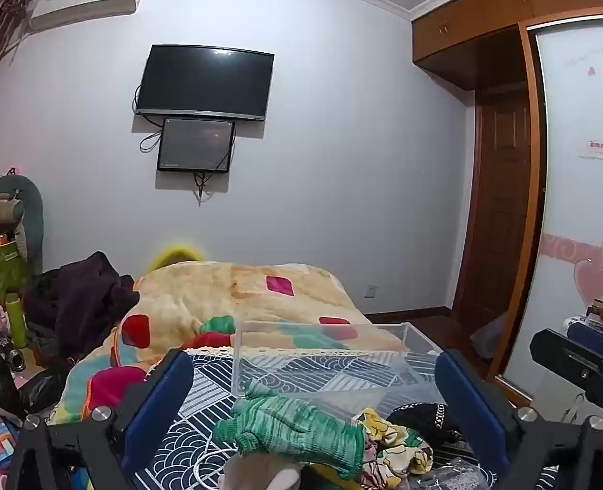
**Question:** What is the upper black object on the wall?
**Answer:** It is a flat-screen TV or monitor.

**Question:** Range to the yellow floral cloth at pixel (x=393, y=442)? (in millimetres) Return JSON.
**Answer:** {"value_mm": 206}

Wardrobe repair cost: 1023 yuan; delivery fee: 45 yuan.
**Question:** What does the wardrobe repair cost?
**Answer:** 1023 yuan

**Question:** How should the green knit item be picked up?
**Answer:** Pinch a fold and lift gently.

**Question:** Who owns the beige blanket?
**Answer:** I can't tell from the photo who owns the blanket.

